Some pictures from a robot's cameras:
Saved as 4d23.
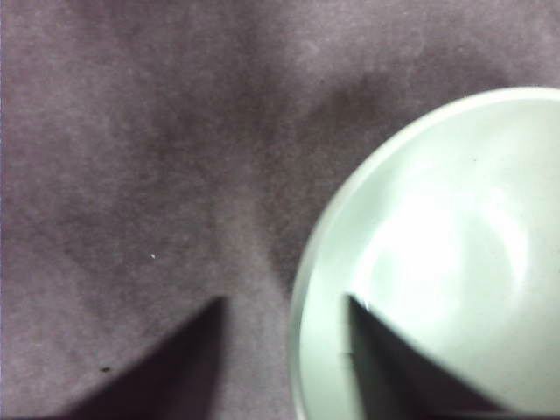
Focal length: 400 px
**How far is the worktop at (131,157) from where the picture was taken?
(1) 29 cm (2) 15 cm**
(2) 15 cm

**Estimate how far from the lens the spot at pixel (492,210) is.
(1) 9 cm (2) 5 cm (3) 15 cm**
(3) 15 cm

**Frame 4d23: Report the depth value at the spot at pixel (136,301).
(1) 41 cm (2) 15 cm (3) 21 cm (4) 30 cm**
(2) 15 cm

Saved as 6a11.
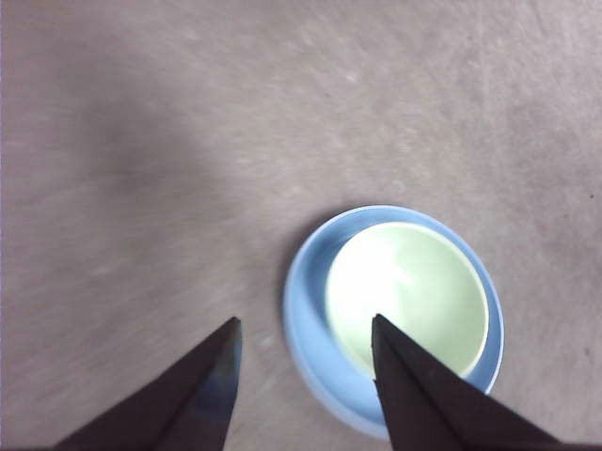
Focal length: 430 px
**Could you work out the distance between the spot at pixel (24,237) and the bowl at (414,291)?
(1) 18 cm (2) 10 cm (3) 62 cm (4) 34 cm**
(4) 34 cm

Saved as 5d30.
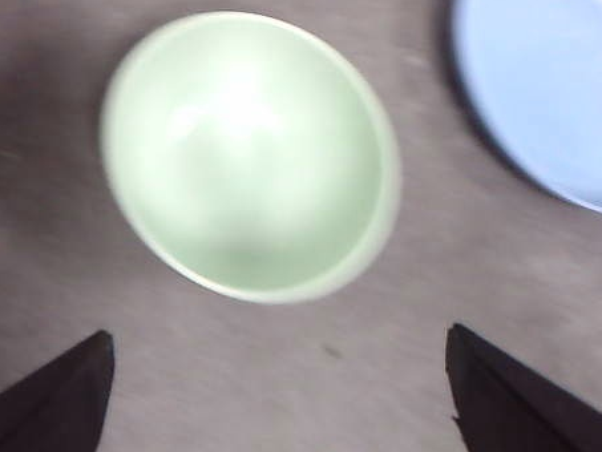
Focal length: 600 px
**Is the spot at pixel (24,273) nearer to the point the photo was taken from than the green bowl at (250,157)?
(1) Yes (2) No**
(1) Yes

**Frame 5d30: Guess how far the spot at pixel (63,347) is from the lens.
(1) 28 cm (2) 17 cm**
(1) 28 cm

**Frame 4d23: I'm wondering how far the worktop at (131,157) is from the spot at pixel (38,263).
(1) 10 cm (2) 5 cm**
(2) 5 cm

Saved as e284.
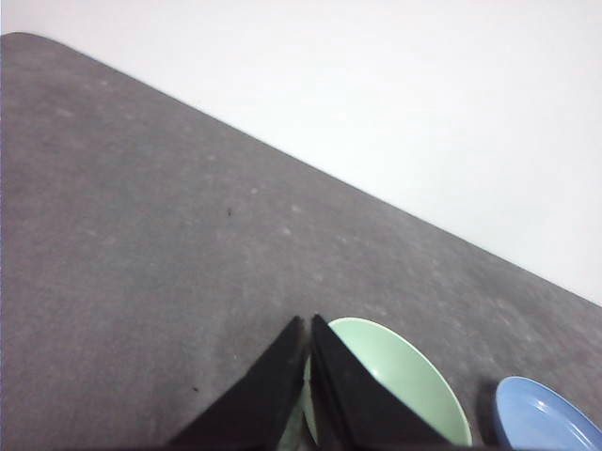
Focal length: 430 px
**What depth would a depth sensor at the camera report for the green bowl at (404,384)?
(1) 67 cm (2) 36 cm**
(2) 36 cm

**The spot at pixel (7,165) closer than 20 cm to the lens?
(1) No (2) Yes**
(1) No

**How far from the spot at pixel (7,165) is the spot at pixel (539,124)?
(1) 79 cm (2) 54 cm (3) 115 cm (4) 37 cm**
(1) 79 cm

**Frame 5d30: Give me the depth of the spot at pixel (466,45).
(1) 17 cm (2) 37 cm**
(2) 37 cm

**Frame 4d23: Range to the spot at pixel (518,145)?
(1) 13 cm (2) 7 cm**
(1) 13 cm

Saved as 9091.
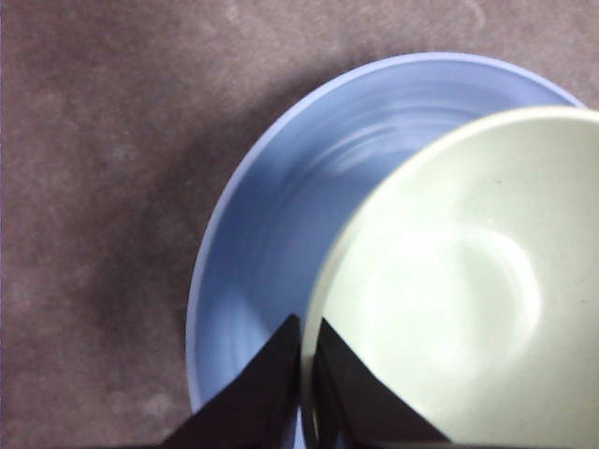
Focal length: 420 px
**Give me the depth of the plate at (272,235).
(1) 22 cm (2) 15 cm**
(2) 15 cm

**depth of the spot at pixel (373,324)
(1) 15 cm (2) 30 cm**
(1) 15 cm

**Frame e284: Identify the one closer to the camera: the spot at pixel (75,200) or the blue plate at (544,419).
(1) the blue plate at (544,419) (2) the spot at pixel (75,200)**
(2) the spot at pixel (75,200)

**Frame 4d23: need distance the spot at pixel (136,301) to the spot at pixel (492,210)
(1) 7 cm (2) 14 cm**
(2) 14 cm

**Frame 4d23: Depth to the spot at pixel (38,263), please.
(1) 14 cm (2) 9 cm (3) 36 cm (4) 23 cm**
(1) 14 cm

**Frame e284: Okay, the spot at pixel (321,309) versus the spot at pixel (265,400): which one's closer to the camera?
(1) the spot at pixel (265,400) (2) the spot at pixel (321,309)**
(1) the spot at pixel (265,400)

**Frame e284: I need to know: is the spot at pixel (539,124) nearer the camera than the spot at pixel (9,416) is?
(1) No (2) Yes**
(1) No

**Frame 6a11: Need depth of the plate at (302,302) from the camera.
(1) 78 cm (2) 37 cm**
(2) 37 cm

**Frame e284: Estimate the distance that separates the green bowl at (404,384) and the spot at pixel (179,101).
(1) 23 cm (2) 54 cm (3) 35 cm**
(2) 54 cm

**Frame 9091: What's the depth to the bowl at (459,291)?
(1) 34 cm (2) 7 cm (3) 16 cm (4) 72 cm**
(3) 16 cm

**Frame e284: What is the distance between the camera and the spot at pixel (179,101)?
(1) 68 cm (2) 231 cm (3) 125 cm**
(1) 68 cm

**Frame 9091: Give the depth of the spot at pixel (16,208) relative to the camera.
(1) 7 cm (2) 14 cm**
(2) 14 cm

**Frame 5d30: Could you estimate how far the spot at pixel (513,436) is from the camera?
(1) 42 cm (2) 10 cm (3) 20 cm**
(2) 10 cm

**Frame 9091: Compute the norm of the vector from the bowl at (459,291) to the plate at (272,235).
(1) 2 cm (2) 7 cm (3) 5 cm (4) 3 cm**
(2) 7 cm

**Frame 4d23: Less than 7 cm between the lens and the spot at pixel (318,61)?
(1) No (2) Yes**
(1) No

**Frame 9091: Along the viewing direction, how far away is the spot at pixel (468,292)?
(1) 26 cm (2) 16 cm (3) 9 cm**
(2) 16 cm

